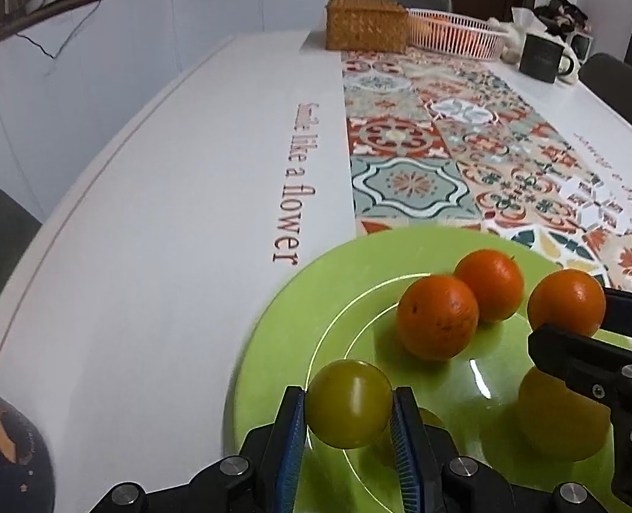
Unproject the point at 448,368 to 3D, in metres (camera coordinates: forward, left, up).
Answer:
(0.172, -0.067, -0.056)

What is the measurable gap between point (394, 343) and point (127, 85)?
139.7cm

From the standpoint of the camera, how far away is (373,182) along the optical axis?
30.0cm

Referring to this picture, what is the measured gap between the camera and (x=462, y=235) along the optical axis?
222 millimetres

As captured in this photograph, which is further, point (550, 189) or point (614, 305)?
point (550, 189)

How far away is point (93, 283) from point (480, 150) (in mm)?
374

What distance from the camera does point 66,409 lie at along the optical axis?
0.17m

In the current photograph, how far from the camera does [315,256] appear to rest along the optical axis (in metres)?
0.24

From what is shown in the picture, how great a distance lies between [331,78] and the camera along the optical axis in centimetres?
51.1

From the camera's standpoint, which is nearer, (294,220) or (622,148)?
(294,220)

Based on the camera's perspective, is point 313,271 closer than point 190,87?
Yes

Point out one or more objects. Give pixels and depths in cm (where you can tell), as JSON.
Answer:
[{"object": "green plate", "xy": [280, 329], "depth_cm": 17.7}, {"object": "wicker box", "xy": [366, 24], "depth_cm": 60.8}, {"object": "black mug", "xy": [541, 56], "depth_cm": 58.0}, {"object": "yellow-green round fruit", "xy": [348, 404], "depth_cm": 9.9}, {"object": "white wire basket", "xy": [457, 33]}]

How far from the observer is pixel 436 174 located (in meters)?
0.31

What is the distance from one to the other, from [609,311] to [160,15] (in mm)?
1796

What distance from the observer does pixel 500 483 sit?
0.06 meters

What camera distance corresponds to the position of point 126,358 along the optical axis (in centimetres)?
19.0

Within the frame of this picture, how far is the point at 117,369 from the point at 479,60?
832 millimetres

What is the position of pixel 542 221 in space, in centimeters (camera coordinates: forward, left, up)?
(26.6, -18.7, 3.5)
